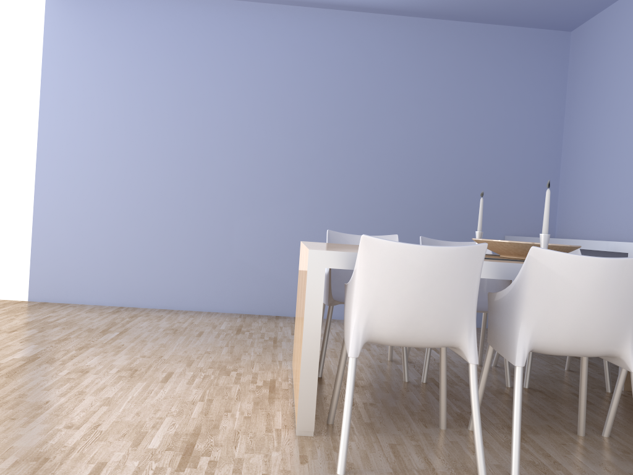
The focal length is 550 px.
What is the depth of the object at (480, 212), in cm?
301.8
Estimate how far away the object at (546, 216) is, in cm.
226.0
